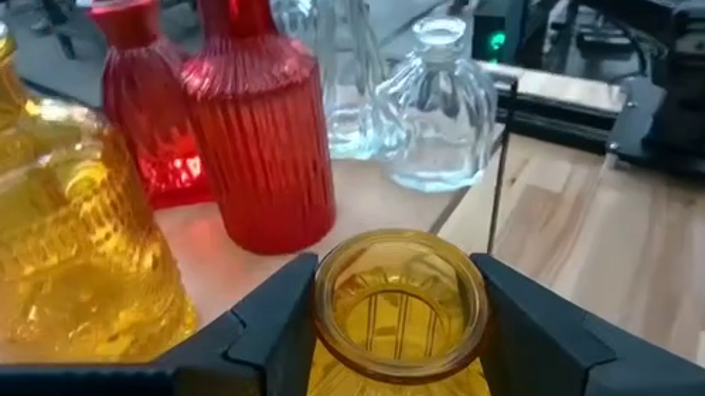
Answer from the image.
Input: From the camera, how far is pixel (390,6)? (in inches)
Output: That's 147.1 in.
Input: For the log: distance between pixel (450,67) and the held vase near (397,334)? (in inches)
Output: It's about 6.7 in.
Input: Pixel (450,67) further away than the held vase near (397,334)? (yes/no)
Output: Yes.
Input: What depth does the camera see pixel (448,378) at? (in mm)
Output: 82 mm, roughly.
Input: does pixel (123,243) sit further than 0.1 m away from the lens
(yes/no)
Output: Yes.
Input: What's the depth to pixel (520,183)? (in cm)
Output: I'd say 49.1 cm.
